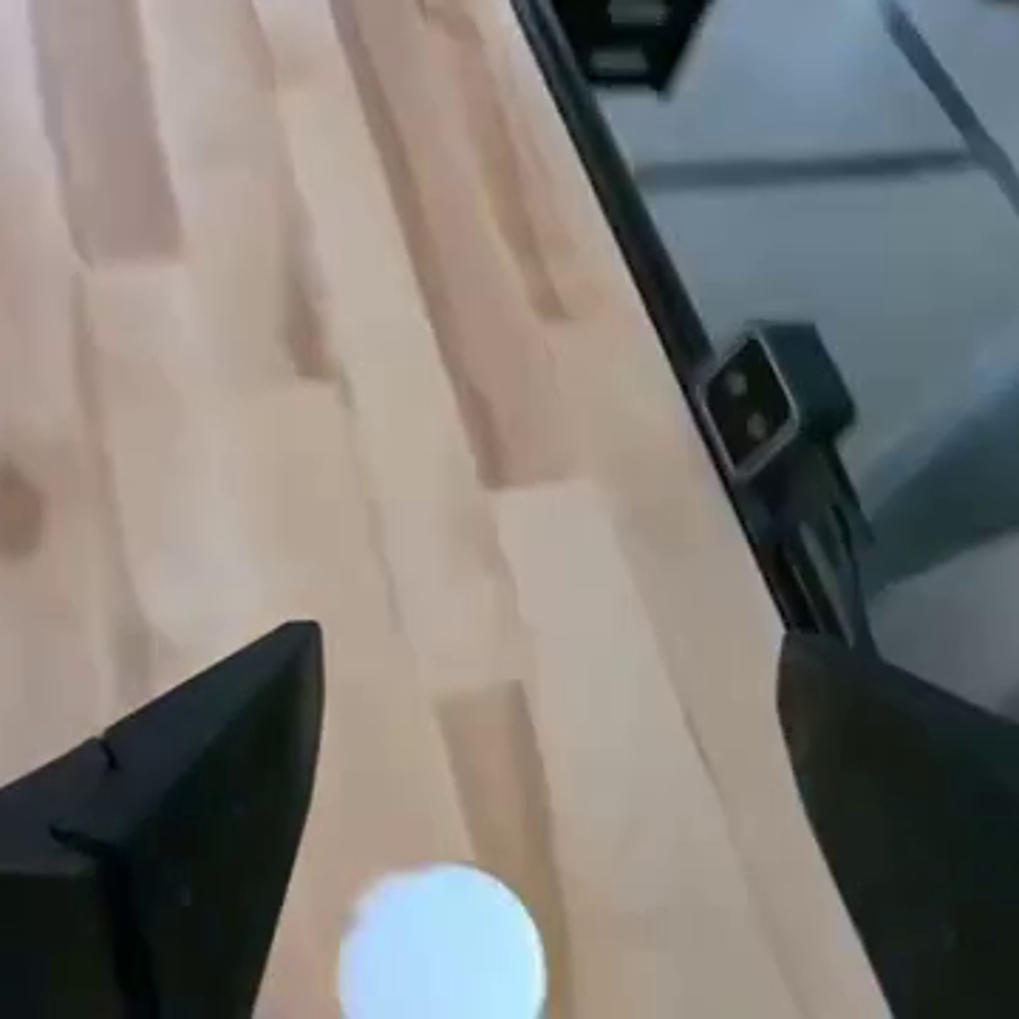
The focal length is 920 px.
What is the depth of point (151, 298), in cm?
34.4
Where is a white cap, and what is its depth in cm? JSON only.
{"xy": [440, 943], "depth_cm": 20.6}
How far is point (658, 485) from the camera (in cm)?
35.2
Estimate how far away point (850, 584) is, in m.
0.337
